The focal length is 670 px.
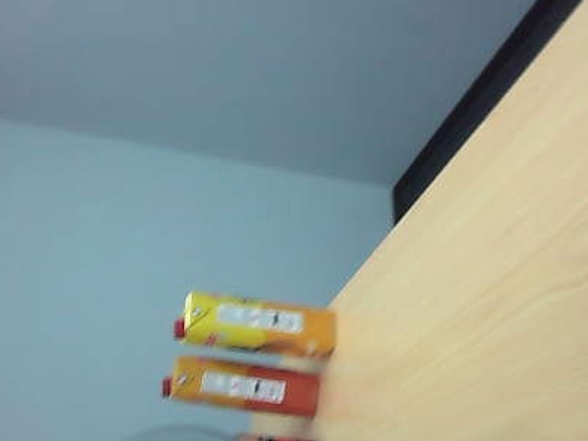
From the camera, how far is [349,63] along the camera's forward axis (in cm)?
206.8

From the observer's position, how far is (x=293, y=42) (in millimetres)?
1996

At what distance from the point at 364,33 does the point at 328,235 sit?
72.0 cm

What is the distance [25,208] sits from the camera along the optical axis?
6.940ft

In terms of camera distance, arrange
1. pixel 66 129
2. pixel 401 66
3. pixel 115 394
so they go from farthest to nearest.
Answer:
pixel 66 129, pixel 401 66, pixel 115 394

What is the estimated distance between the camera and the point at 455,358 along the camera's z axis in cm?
64.4

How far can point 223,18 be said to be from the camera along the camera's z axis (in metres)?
1.92

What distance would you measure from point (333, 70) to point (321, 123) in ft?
0.79

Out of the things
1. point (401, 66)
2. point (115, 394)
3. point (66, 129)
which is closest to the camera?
point (115, 394)

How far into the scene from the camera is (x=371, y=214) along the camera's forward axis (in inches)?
98.51

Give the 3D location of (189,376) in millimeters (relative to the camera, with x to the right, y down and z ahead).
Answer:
(-161, 239, 1017)

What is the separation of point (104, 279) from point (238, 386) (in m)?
1.16

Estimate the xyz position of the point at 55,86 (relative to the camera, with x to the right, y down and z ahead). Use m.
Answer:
(-0.746, -0.416, 2.137)

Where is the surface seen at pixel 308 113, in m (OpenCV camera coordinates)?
(0.046, -0.349, 2.249)

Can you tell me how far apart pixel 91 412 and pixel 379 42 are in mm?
1334

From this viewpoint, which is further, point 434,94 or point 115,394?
point 434,94

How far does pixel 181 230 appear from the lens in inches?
87.95

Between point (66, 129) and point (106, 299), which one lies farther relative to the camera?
point (66, 129)

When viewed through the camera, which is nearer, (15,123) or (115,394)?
(115,394)

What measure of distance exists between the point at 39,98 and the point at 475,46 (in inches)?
53.33

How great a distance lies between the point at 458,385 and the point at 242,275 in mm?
1609

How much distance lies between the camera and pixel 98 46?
2008 mm

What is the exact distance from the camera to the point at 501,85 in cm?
207.7
